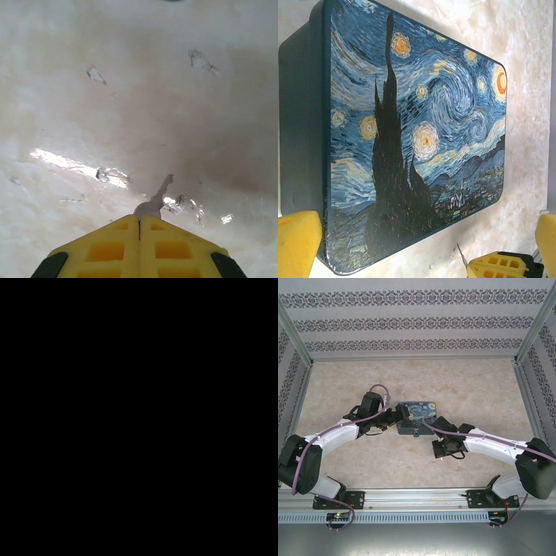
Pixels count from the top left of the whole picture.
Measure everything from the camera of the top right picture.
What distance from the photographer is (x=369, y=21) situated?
10.7cm

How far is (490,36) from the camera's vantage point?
1.112ft

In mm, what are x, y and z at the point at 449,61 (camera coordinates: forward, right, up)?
(150, 21, 51)

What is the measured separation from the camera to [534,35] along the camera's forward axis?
47.7 centimetres

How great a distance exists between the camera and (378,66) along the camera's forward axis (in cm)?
11.2

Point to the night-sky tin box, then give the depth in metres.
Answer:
(420, 133), 0.135 metres

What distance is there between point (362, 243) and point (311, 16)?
0.105m

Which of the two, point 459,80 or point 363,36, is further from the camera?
point 459,80

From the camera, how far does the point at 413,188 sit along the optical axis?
0.436 feet

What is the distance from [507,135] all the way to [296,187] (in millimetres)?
353

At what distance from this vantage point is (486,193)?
0.643 feet

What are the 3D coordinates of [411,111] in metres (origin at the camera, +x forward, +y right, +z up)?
(0.128, -0.003, 0.015)

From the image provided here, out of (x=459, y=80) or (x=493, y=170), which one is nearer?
(x=459, y=80)

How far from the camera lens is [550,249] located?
8.3cm

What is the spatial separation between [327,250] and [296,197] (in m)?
0.042

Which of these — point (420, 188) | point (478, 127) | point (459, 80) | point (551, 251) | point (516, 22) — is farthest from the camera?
point (516, 22)

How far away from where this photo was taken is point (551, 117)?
2.113 ft

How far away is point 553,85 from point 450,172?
0.633m
